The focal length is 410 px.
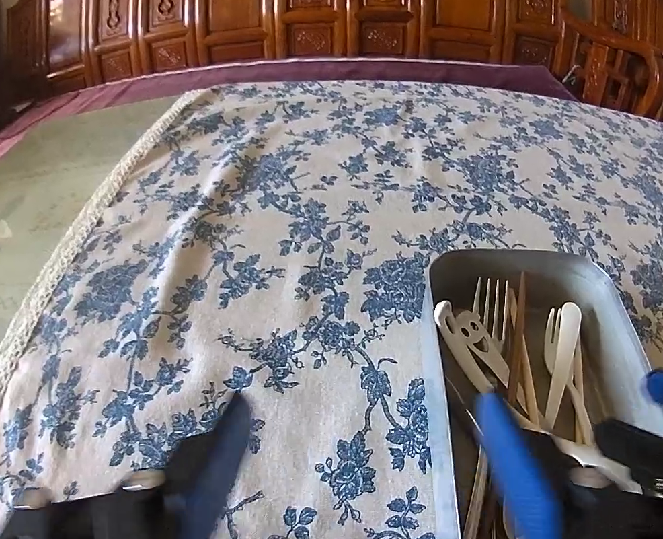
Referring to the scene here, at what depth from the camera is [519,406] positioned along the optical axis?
0.668 feet

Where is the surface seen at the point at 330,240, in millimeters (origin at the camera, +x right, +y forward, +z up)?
(-1, 336, 23)

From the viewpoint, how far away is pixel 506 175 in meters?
0.407

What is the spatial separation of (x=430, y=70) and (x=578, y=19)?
54.9 centimetres

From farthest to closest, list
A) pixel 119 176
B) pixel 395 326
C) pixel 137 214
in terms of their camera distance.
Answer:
pixel 119 176 > pixel 137 214 > pixel 395 326

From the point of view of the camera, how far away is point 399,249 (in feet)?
1.065

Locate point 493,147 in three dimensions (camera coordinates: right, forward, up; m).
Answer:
(0.190, 0.453, 0.148)

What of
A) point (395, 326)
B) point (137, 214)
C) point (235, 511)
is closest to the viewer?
point (235, 511)

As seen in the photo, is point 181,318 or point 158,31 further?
point 158,31

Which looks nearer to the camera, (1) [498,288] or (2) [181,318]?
(1) [498,288]

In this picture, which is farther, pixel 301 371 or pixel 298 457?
pixel 301 371

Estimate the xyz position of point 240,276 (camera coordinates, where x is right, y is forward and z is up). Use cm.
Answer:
(-7.0, 31.1, -0.5)

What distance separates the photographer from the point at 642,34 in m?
0.952

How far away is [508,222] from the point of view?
0.346 m

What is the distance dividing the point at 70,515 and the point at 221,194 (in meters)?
0.348

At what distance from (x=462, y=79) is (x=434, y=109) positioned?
55.8 cm

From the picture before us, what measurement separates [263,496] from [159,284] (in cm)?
18.0

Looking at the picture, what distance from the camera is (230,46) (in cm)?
117.1

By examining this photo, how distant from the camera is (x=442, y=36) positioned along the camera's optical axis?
3.602 feet

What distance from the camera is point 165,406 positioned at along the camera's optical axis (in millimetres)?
230

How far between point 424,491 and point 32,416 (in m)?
0.263

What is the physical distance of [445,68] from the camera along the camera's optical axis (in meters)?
1.047

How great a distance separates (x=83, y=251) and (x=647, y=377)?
1.447 feet
